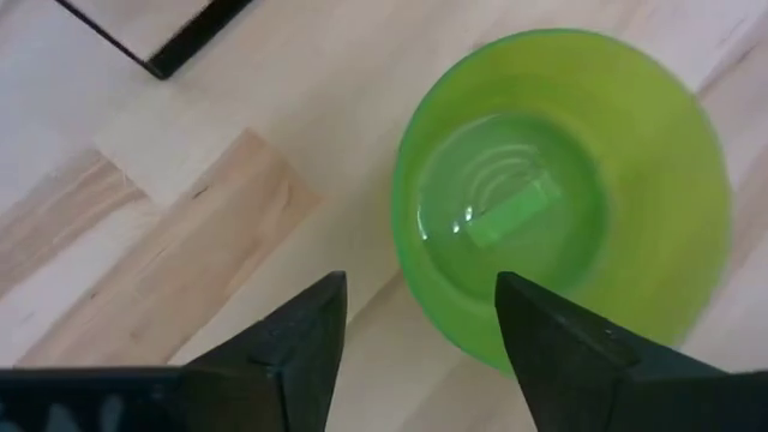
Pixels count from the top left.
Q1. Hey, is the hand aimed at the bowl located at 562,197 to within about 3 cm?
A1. no

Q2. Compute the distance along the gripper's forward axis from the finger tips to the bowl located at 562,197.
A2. The bowl located at 562,197 is 7.2 cm ahead.

